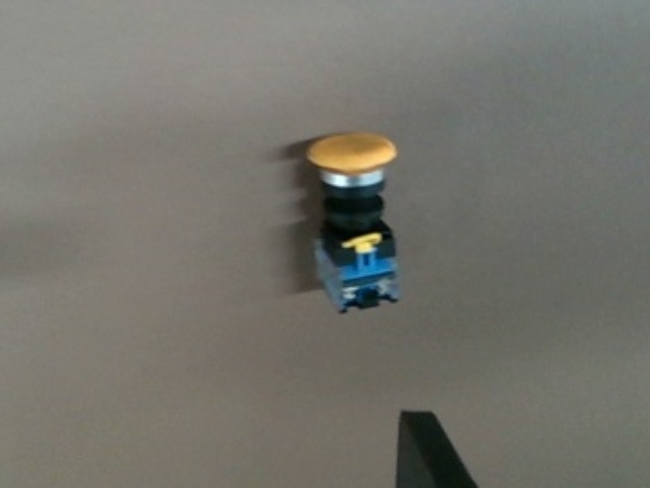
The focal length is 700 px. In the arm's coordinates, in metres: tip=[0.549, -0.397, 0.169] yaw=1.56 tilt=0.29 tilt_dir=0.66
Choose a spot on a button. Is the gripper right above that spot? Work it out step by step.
Button: at (356, 221)
Spot straight below the gripper: (147, 207)
Offset right in the image ~ 0.092 m
Offset up in the image ~ -0.004 m
Image right, in the arm's axes = (cos(yaw), sin(yaw)) = (cos(1.56), sin(1.56)) = (0.011, 1.000)
Image up, in the arm's axes = (-sin(yaw), cos(yaw)) = (-1.000, 0.011)
Move = offset right * image right + offset up * image up = 0.092 * (0.011, 1.000) + (-0.004) * (-1.000, 0.011) = (0.005, 0.092) m
Goal = tip + move = (0.549, -0.397) + (0.005, 0.092) = (0.554, -0.305) m
Length of the move = sqrt(0.005**2 + 0.092**2) = 0.092 m
Lined up (within 0.02 m)? 0.092 >= 0.02, so no
